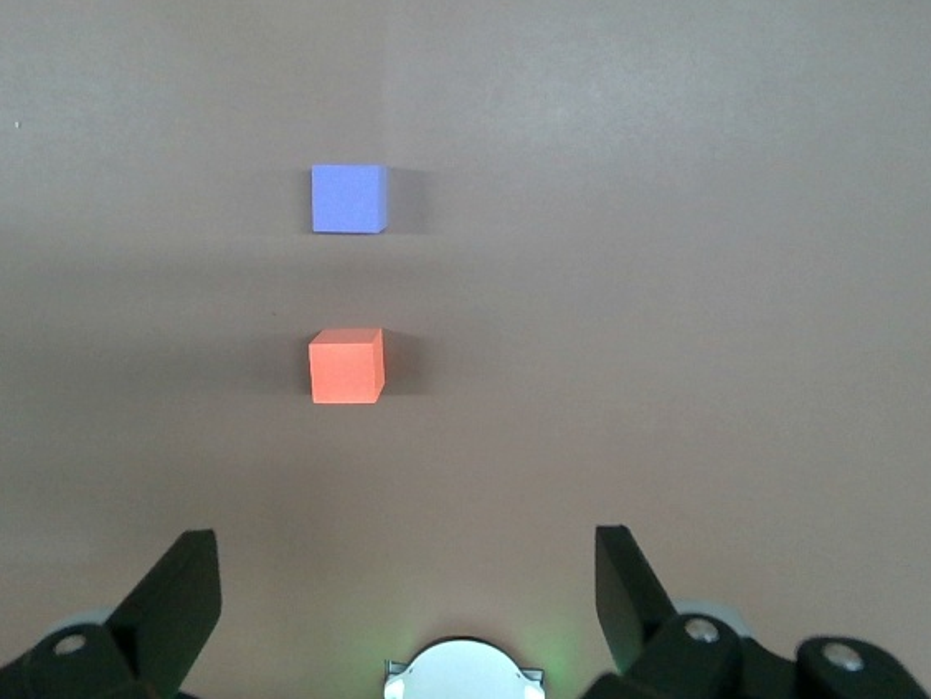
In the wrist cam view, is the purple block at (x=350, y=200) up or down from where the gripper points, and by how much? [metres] 0.105 metres up.
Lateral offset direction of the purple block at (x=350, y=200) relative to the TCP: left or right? Left.
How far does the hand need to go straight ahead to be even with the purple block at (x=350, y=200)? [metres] 0.428 metres.
